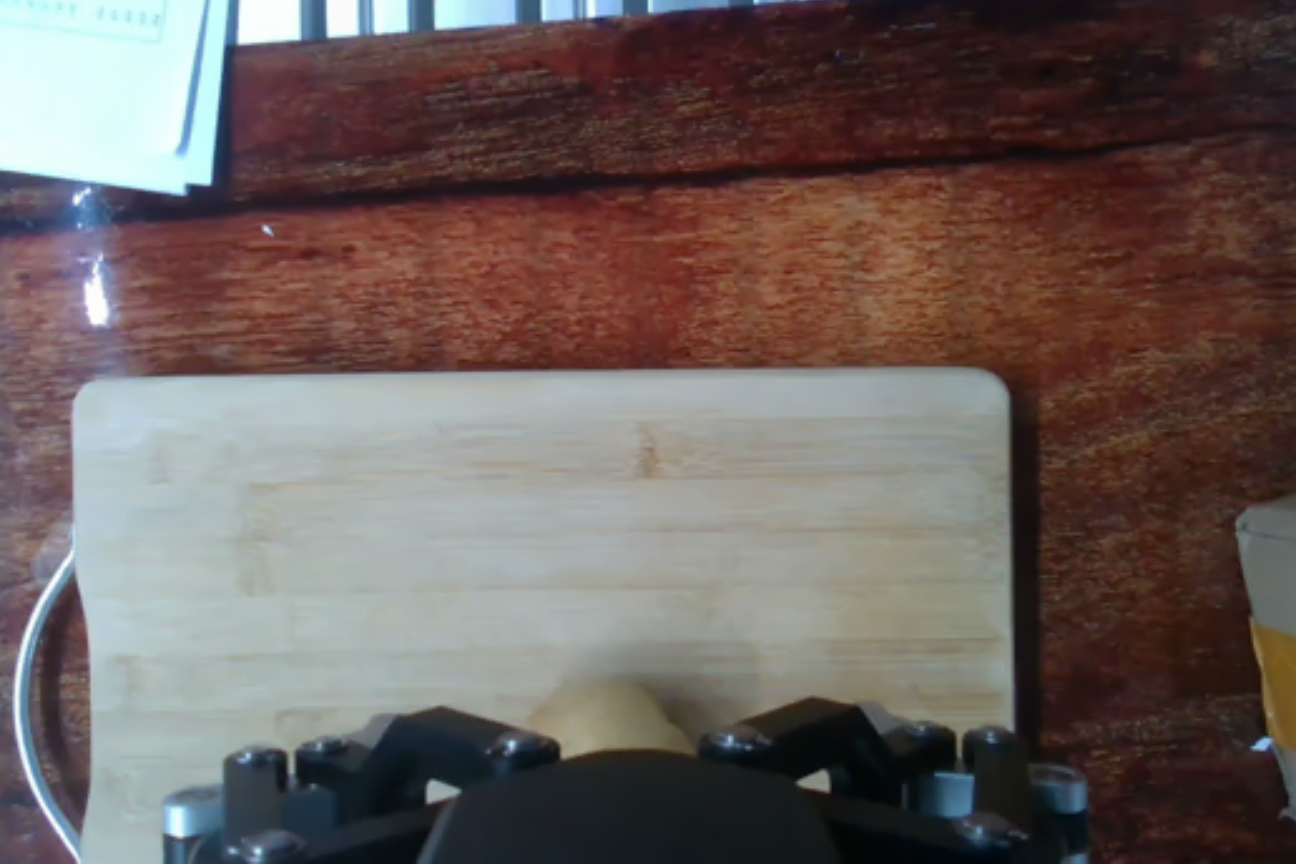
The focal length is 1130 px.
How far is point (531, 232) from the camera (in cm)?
42.4
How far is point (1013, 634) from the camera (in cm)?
42.7
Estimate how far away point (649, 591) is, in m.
0.407
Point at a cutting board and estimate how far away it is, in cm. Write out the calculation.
Location: (383, 541)
Edges: (88, 621), (1007, 598)
Span in the image = sqrt((1007 - 88)**2 + (621 - 598)**2) = 919 px
True span ~ 32.8 cm
Depth = focal length * true span / span in the image = 1130 * 32.8 / 919 = 40.3 cm
